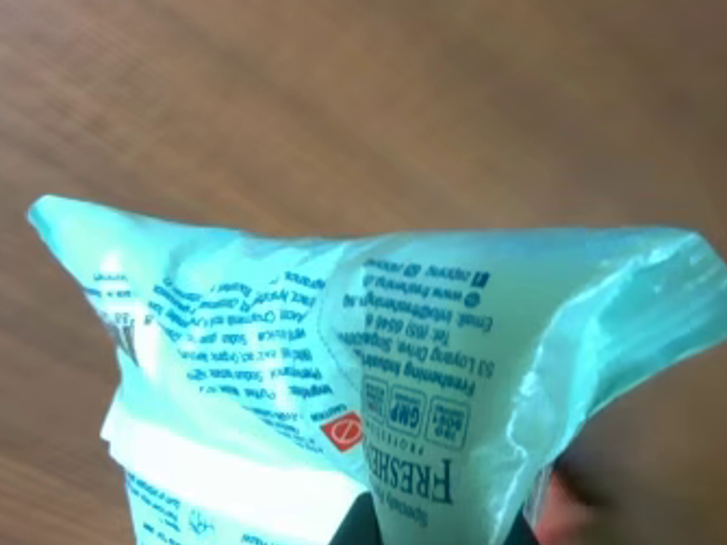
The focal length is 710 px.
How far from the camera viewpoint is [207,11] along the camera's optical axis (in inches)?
10.37

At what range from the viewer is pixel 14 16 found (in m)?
0.26

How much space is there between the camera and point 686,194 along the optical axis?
313 mm

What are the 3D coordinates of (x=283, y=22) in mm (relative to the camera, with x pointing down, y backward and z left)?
(-94, -268, 29)

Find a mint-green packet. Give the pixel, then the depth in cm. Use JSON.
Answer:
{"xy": [383, 381], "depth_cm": 8.3}

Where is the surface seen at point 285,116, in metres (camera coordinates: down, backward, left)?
(-0.060, -0.277, 0.029)

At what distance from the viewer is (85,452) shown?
301 millimetres

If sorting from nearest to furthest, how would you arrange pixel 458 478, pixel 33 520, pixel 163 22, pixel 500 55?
pixel 458 478 → pixel 163 22 → pixel 500 55 → pixel 33 520

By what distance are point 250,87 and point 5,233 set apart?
105mm

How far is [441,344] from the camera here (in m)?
0.08

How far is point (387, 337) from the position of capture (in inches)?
3.33

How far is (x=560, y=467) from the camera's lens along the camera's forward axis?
341 millimetres

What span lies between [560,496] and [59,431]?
23.1 centimetres

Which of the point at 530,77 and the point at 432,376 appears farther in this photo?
the point at 530,77

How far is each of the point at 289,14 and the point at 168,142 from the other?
6.6 cm

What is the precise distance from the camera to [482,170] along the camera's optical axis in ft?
0.97

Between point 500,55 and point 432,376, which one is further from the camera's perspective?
point 500,55
